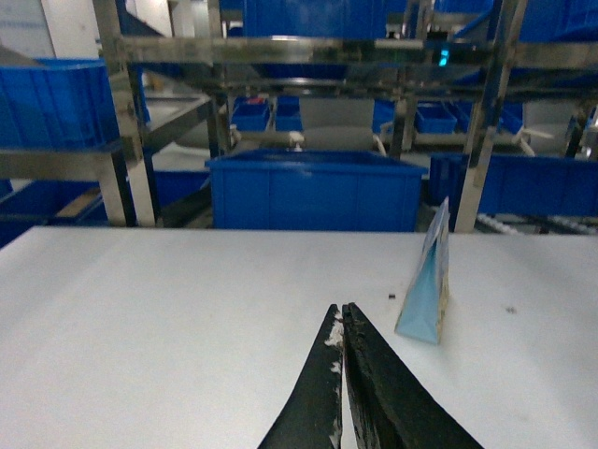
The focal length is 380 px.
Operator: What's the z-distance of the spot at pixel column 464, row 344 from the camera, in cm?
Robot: Somewhere near 49.1cm.
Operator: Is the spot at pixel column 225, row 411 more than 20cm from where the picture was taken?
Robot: Yes
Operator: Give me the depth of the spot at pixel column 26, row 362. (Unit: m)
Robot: Looks like 0.457m.
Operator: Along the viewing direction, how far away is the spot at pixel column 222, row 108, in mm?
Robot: It's about 1330mm away.
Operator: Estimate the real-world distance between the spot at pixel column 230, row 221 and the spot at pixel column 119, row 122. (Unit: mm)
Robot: Approximately 291mm.
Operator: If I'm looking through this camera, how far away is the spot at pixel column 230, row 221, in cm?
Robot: Its depth is about 84.2cm.
